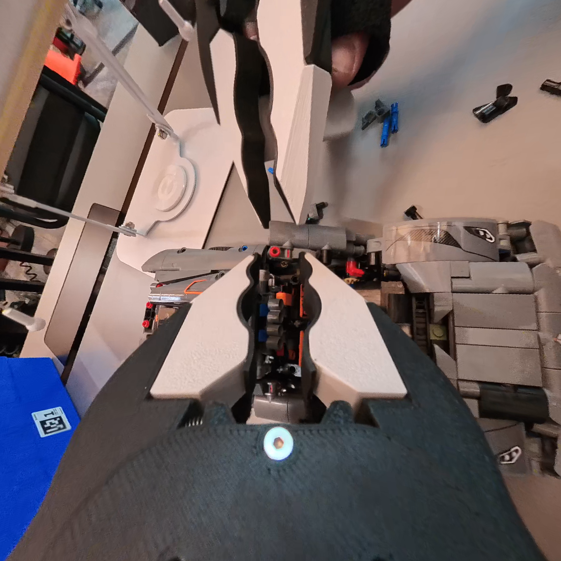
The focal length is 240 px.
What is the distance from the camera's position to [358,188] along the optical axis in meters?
0.200

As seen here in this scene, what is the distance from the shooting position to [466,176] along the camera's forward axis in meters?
0.167

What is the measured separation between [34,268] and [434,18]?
7.536 ft

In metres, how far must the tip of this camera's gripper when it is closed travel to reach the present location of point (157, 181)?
0.254

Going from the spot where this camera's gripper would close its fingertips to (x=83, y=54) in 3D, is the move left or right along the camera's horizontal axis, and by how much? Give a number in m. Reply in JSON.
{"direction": "left", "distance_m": 2.099}

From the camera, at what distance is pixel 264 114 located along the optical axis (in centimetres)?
13.9

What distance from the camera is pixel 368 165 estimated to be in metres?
0.200

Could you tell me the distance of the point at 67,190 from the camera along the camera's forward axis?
0.945 m

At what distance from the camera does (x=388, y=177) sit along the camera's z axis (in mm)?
191

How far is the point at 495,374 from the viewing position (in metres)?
0.106

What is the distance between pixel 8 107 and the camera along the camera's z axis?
0.151 meters

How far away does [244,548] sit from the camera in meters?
0.037

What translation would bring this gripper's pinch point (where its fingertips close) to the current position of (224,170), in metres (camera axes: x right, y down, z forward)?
(-0.064, -0.111, 0.119)

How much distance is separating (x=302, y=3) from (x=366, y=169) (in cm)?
13.1

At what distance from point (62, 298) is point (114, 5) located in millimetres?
3584

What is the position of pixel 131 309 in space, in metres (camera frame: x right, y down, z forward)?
(-0.197, 0.038, 0.311)

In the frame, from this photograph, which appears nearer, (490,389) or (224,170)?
(490,389)

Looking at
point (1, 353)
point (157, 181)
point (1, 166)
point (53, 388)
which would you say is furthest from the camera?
point (1, 353)

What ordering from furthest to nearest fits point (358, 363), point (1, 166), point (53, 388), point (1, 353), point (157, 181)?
point (1, 353) > point (53, 388) > point (157, 181) > point (1, 166) > point (358, 363)

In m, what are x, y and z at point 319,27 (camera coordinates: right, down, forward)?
(0.014, -0.093, 0.086)

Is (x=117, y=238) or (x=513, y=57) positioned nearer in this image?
(x=513, y=57)

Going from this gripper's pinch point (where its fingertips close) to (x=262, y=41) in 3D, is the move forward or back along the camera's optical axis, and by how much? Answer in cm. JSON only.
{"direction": "back", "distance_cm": 4.8}

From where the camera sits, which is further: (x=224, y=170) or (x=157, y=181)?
(x=157, y=181)

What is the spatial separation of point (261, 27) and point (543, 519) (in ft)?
0.922

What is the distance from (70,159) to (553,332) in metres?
1.359

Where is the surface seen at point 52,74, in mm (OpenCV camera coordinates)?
(-844, -763, 872)

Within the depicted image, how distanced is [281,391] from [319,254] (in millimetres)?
88
